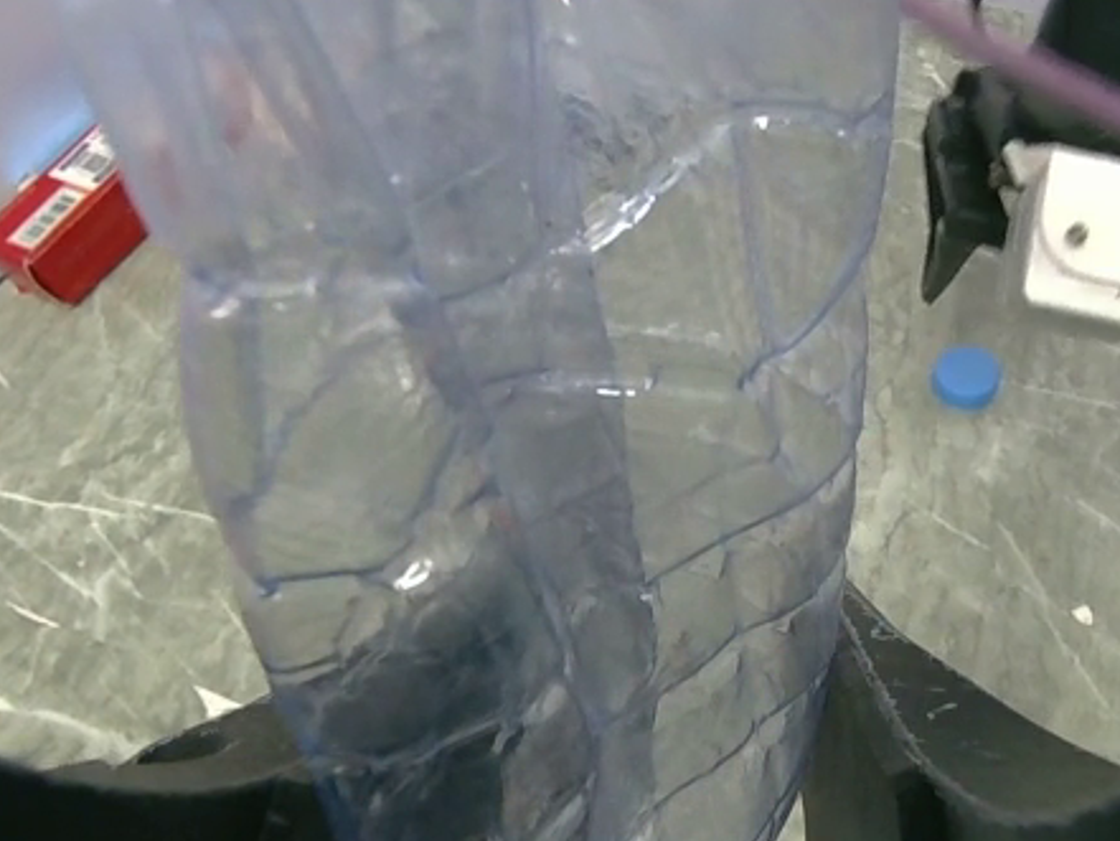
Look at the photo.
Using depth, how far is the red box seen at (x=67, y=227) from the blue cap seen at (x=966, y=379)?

approx. 50.1 centimeters

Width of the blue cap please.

approx. 3.4 centimeters

